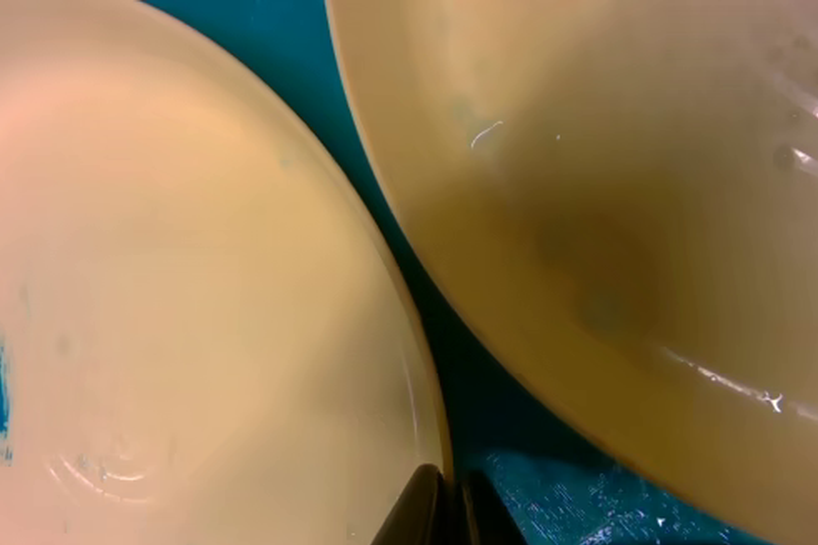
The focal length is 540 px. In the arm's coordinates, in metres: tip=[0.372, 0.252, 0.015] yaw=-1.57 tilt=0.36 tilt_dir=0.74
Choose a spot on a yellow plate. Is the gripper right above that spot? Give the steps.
Yellow plate: at (722, 217)
Where the gripper would land: (465, 459)
Error right in the picture ≈ 0.044 m
Error up in the picture ≈ 0.049 m
Picture right, in the arm's axes = (cos(yaw), sin(yaw)) = (cos(-1.57), sin(-1.57)) = (0.001, -1.000)
Picture up, in the arm's axes = (-sin(yaw), cos(yaw)) = (1.000, 0.001)
Move = error right × picture right + error up × picture up = 0.044 × (0.001, -1.000) + 0.049 × (1.000, 0.001) = (0.049, -0.044) m
Target = tip + move = (0.372, 0.252) + (0.049, -0.044) = (0.421, 0.208) m
Length of the move = √(0.049² + (-0.044)²) = 0.066 m
Lined up (within 0.02 m)? 0.066 ≥ 0.02, so no
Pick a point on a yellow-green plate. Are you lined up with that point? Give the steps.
Yellow-green plate: at (139, 335)
Where the gripper would land: (465, 459)
Error right in the picture ≈ -0.081 m
Error up in the picture ≈ 0.020 m
Picture right, in the arm's axes = (cos(yaw), sin(yaw)) = (cos(-1.57), sin(-1.57)) = (0.001, -1.000)
Picture up, in the arm's axes = (-sin(yaw), cos(yaw)) = (1.000, 0.001)
Move = error right × picture right + error up × picture up = -0.081 × (0.001, -1.000) + 0.020 × (1.000, 0.001) = (0.020, 0.081) m
Target = tip + move = (0.372, 0.252) + (0.020, 0.081) = (0.392, 0.333) m
Length of the move = √(0.020² + 0.081²) = 0.083 m
Lined up (within 0.02 m)? 0.083 ≥ 0.02, so no
